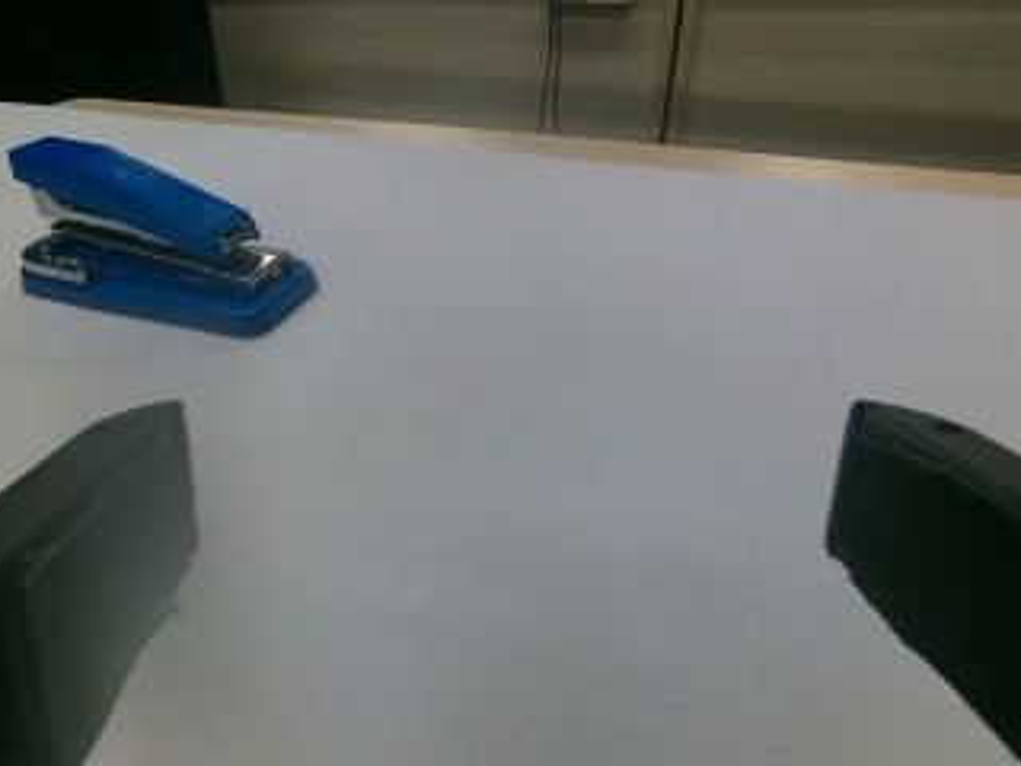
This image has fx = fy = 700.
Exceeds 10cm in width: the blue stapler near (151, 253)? No.
